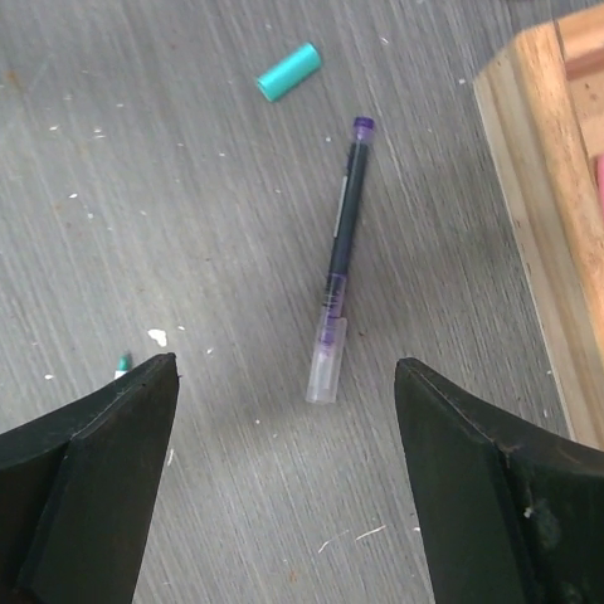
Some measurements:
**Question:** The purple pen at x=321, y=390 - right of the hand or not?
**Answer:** yep

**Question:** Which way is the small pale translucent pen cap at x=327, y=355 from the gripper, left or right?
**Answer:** right

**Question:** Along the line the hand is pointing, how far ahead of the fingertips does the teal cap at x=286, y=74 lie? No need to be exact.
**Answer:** ~15 cm

